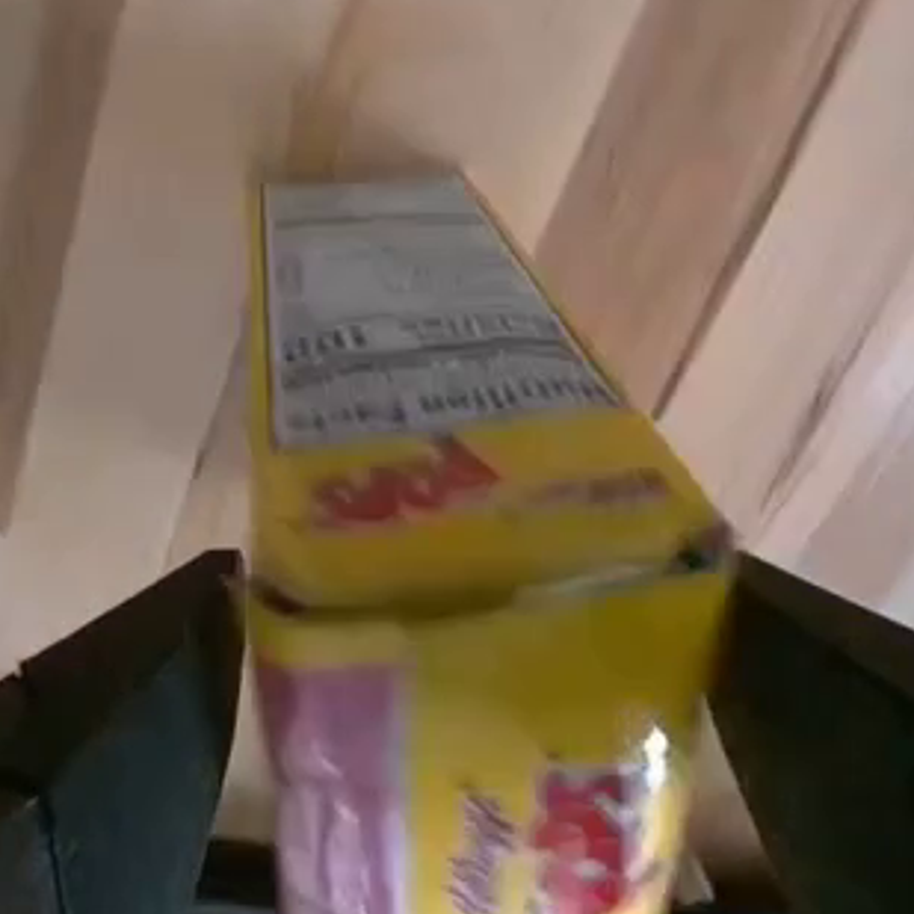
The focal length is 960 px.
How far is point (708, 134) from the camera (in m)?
0.190
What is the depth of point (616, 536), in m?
0.081
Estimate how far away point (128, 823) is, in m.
0.070
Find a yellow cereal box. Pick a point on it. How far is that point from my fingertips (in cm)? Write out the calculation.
Where the fingertips would meet: at (484, 580), depth ≈ 10.9 cm
Yellow cereal box: at (483, 593), depth ≈ 7.8 cm
Ahead = object depth - fingertip depth = 7.8 - 10.9 = -3.1 cm
Right of the fingertips ≈ -0.3 cm
Down from the fingertips ≈ -0.4 cm
Total distance = √(ahead² + right² + down²) = √((-3.1)² + (-0.3)² + (-0.4)²) = 3.1 cm
